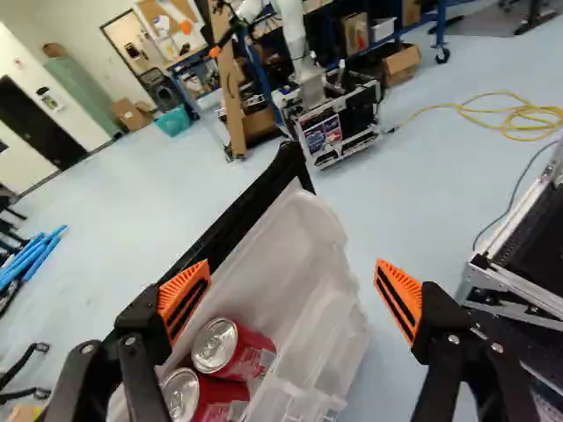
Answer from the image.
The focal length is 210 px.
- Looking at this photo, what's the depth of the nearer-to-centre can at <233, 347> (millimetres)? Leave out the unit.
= 222
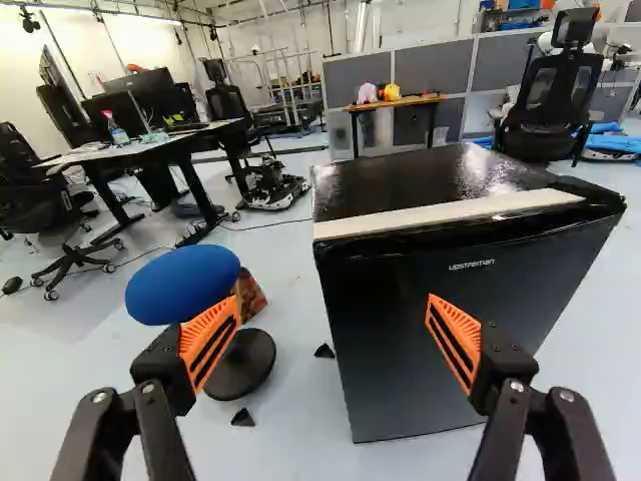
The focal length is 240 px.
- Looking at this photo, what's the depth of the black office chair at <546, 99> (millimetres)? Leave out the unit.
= 1405
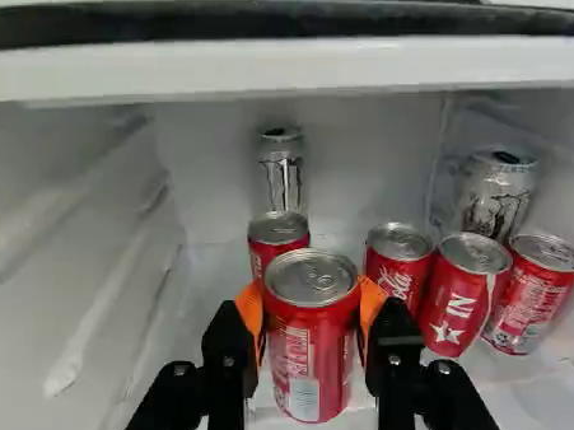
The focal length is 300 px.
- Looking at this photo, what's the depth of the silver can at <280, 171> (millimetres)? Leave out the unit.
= 347
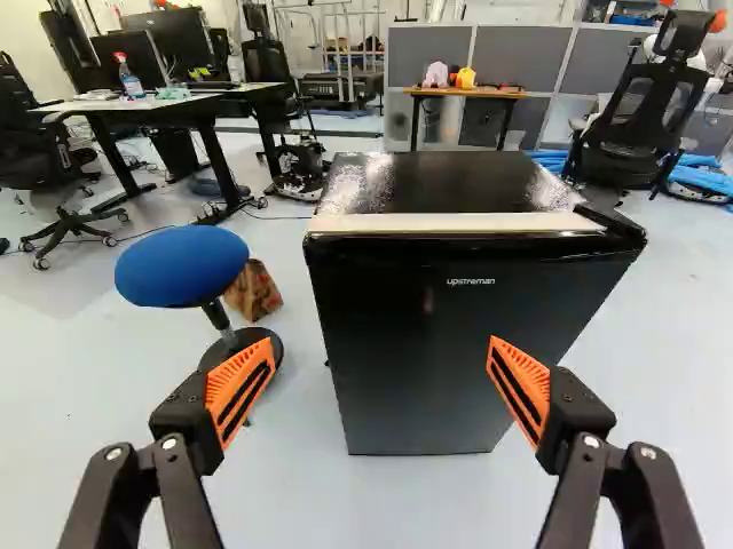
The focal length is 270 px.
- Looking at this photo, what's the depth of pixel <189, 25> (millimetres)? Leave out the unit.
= 1578
